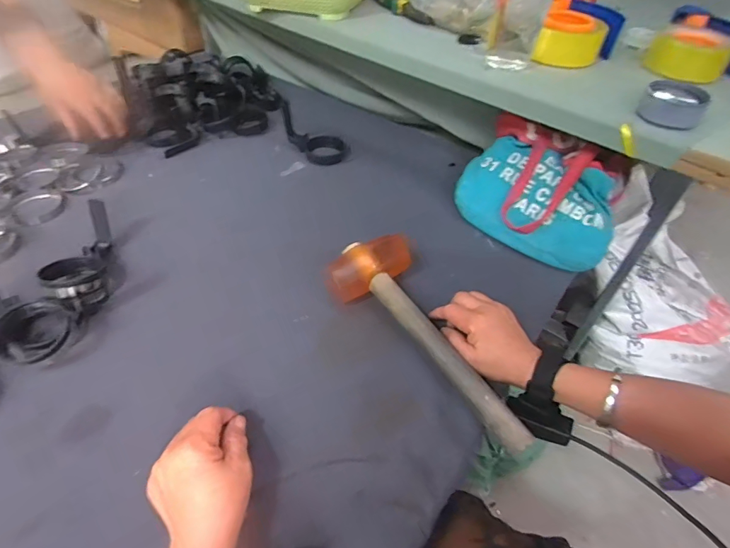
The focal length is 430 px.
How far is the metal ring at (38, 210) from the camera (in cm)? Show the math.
Edge pixels: (10, 213), (66, 201)
Real size ≈ 8.6 cm
Apparent size = √((66 - 10)² + (213 - 201)²) = 57 px
Distance = focal length · real size / apparent size = 430 · 8.6 / 57 = 64.9 cm
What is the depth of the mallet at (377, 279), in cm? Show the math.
Edge pixels: (333, 261), (535, 441)
Real size ≈ 30.4 cm
Apparent size = √((535 - 333)² + (441 - 261)²) = 271 px
Distance = focal length · real size / apparent size = 430 · 30.4 / 271 = 48.2 cm
